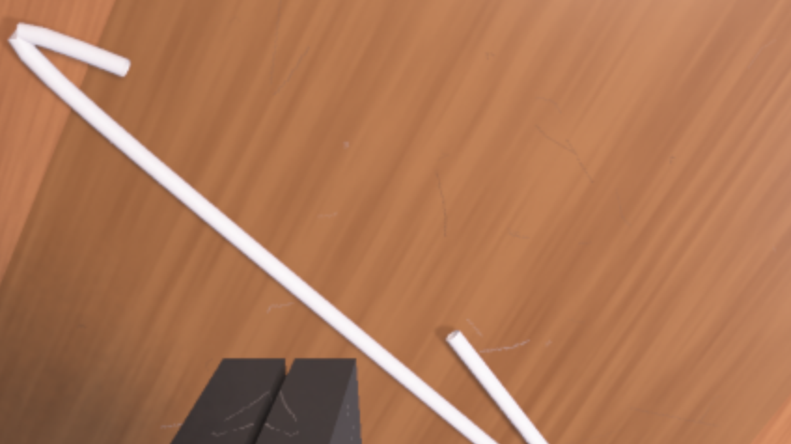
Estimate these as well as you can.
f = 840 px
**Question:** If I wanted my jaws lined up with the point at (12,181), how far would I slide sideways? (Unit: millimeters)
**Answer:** It comes to 162mm left.

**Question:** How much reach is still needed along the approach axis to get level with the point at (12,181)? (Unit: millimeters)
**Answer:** Around 234mm forward.

